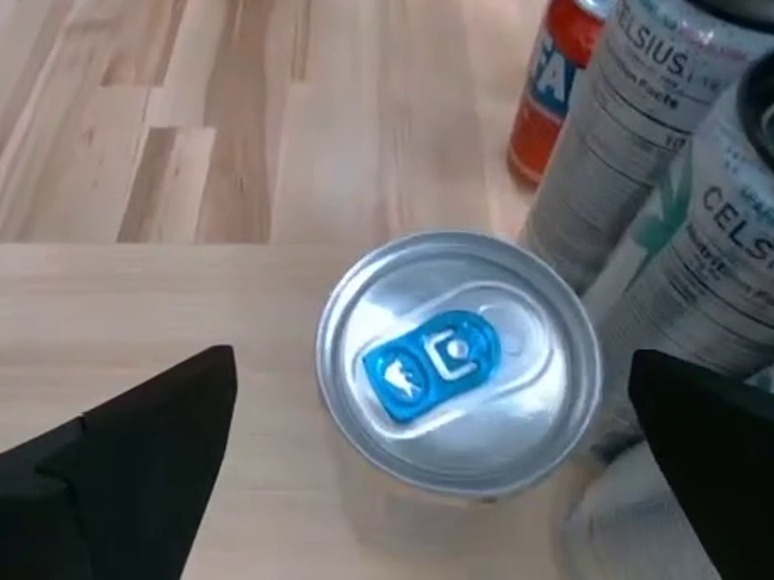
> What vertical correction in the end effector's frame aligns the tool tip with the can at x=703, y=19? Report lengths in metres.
Go 0.067 m up.
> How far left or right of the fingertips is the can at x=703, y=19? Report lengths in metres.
Maybe 0.062 m to the right.
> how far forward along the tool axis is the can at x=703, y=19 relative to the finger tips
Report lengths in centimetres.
About 4.6 cm.
